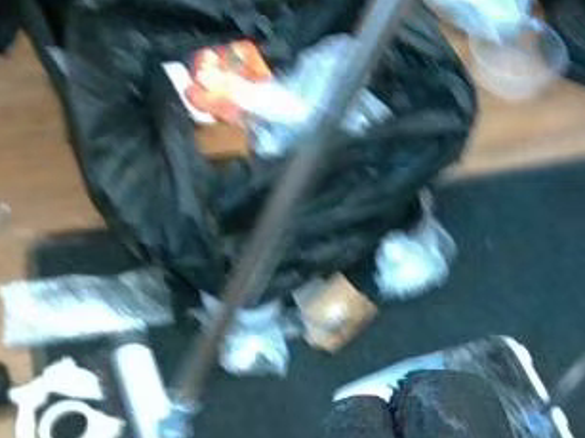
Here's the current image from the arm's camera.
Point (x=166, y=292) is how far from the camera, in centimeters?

97cm

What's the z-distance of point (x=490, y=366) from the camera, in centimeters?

88cm

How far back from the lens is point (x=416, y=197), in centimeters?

99cm

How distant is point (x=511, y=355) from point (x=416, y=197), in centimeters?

24cm

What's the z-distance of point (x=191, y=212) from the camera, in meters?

0.83m

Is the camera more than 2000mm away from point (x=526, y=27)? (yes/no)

no

